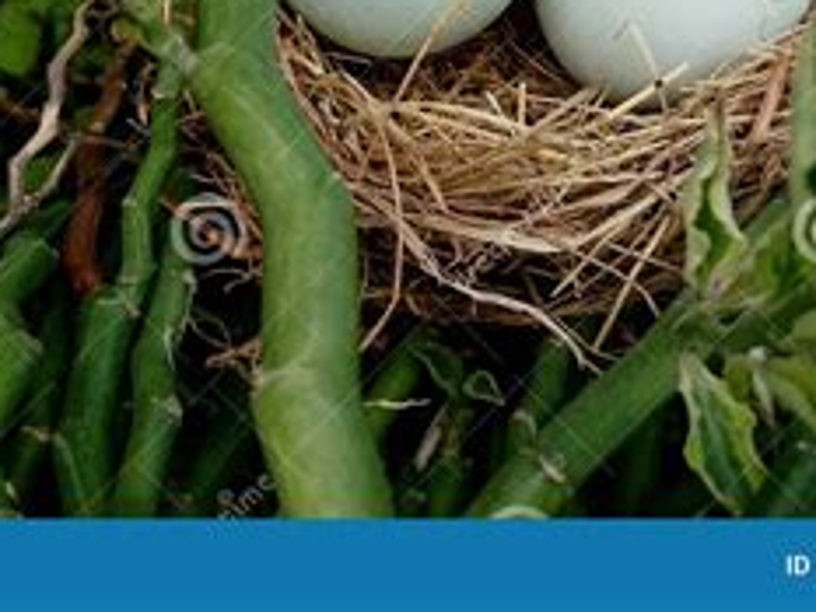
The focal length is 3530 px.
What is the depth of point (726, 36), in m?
0.663
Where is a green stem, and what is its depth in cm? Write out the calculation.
Pixel: (113, 323)
Edge pixels: (71, 512), (173, 75)
Span in the image = √((173 - 71)² + (512 - 75)²) = 449 px
Actual span ≈ 7.5 cm
Depth = focal length × actual span / span in the image = 3530 × 7.5 / 449 = 59.0 cm
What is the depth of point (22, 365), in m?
0.576
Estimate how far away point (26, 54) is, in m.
0.686
